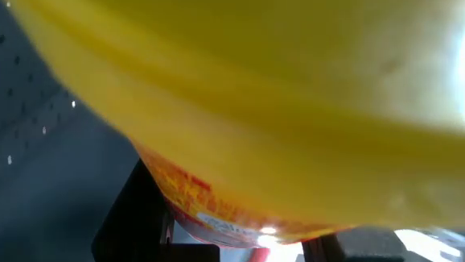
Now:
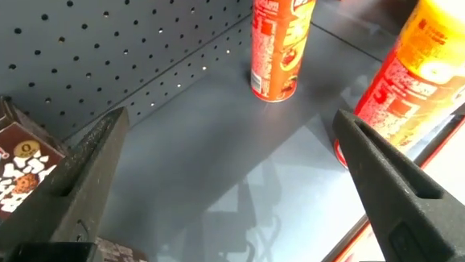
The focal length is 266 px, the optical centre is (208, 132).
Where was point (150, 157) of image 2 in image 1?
[31, 208]
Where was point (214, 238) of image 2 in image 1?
out of view
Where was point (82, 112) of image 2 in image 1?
out of view
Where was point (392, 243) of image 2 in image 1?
on the gripper
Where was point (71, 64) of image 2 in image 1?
out of view
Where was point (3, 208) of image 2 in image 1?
out of view
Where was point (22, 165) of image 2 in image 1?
out of view
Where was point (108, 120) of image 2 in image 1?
on the gripper
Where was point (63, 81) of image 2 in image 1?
out of view
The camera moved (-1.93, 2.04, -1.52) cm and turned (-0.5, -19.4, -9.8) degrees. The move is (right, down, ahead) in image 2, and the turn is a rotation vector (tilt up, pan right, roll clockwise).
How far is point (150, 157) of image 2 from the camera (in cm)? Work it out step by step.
Match in image 1: (31, 208)
Lens distortion: small
Without the rotation = (31, 208) rotated by (0.5, 19.4, 9.8) degrees = (132, 175)
Parallax in x = 132 - 150 = -18 px
Pixels from centre = 132 - 208 = -76 px
Depth = (focal length * move right - pixels from centre * move ahead) / parallax = (266 * (-1.93) - (-76) * (-1.52)) / (-18) = (-513.38 - 115.52) / (-18) = -628.9 / (-18) = 34.9 cm
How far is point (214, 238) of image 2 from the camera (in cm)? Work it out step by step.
Match in image 1: out of view, so can't triangulate
Depth by eye: about 28.6 cm
